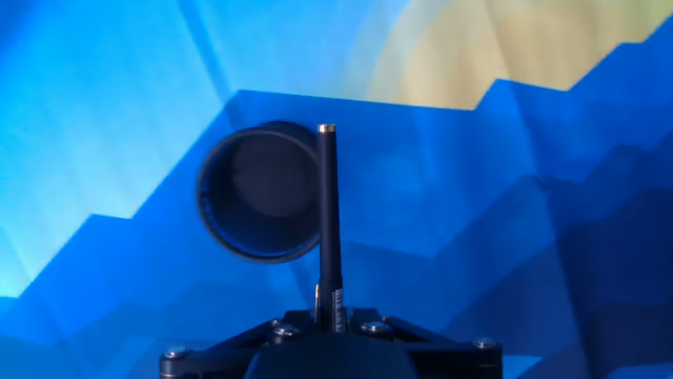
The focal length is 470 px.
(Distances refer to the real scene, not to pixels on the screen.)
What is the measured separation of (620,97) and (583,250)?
0.429 ft

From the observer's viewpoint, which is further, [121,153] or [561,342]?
[561,342]

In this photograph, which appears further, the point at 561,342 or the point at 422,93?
the point at 561,342

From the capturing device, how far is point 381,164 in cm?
39.4

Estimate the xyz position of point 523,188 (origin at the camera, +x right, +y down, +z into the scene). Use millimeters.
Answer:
(154, 3, 400)

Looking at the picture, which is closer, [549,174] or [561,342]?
[549,174]

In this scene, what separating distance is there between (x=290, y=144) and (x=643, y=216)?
30.5 centimetres

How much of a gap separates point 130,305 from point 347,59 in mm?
280

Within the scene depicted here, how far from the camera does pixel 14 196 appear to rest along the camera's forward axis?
1.289ft

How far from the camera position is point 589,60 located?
0.381 meters

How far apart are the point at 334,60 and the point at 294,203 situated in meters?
0.120

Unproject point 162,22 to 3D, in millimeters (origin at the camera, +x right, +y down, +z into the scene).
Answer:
(-137, -126, 369)

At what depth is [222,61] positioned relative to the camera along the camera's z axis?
37.6 centimetres

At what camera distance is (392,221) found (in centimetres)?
40.4

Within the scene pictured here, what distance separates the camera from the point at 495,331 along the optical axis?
0.425 m

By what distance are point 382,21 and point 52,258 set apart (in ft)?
1.107

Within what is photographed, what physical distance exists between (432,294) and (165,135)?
263 millimetres

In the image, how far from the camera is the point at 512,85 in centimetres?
38.4

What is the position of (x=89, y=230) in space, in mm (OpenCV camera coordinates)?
(-209, 37, 400)

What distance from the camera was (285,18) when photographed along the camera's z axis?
371 millimetres

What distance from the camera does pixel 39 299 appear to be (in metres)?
0.412
